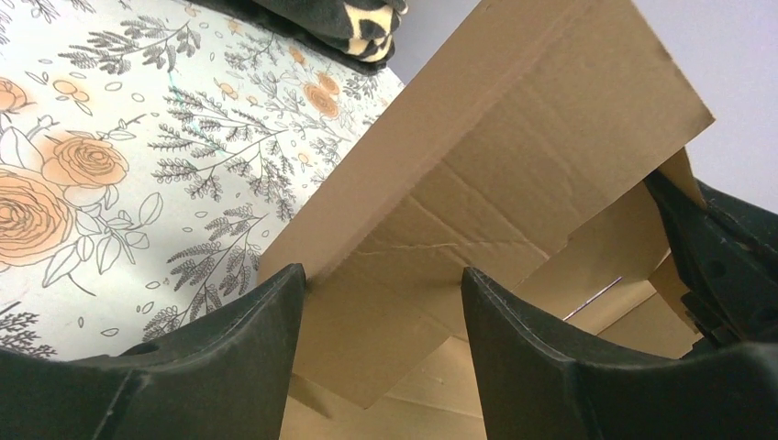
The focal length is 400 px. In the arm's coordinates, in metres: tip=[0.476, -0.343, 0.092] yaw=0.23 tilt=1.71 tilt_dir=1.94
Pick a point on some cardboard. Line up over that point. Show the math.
Cardboard: pixel (550, 107)
Going straight down, the gripper lands at: (385, 273)
Error right in the picture ≈ -0.003 m
Error up in the picture ≈ 0.013 m
Picture right, in the arm's axes = (cos(yaw), sin(yaw)) = (cos(0.23), sin(0.23)) = (0.974, 0.228)
Picture up, in the arm's axes = (-sin(yaw), cos(yaw)) = (-0.228, 0.974)
Move = error right · picture right + error up · picture up = -0.003 · (0.974, 0.228) + 0.013 · (-0.228, 0.974) = (-0.006, 0.012) m
Target = tip + move = (0.476, -0.343) + (-0.006, 0.012) = (0.470, -0.331) m
Distance to move = √((-0.006)² + 0.012²) = 0.013 m
Lined up to begin with (within 0.02 m)? 0.013 < 0.02, so yes
